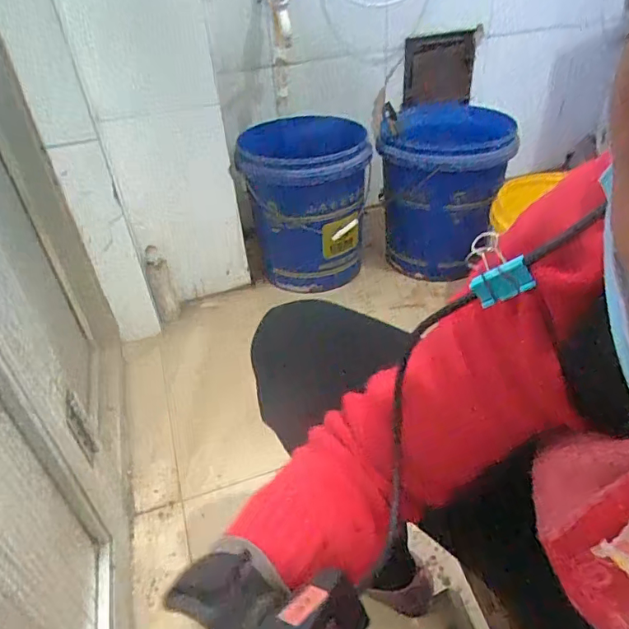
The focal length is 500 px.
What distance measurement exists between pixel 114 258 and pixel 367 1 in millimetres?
1035

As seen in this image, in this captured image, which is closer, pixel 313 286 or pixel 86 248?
pixel 86 248

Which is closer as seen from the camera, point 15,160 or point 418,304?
point 15,160

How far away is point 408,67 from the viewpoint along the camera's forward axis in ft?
4.497

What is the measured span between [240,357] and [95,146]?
48.3cm

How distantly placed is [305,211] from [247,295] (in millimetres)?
288

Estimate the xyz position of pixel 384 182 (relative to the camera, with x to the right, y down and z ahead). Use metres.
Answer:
(0.165, -0.310, 1.169)

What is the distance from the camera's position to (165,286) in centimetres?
115.7

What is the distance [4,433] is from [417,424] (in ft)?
1.278

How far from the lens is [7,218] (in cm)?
83.6

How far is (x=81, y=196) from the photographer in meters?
0.922

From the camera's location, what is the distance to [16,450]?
0.474 meters

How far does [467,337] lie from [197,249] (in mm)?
984

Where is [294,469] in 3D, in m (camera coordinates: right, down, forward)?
(-0.013, 0.097, 0.314)

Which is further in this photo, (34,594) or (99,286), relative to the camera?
(99,286)

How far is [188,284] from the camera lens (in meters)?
1.191

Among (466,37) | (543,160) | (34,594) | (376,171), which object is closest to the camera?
(34,594)

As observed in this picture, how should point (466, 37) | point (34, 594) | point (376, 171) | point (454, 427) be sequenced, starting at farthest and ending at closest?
point (466, 37) → point (376, 171) → point (34, 594) → point (454, 427)

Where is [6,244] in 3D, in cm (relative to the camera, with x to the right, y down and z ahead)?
(-52.5, -12.0, 85.1)

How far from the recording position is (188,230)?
1.131 meters

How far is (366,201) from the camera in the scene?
3.836 ft

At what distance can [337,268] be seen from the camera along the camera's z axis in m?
1.237

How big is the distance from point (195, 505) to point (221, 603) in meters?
0.612
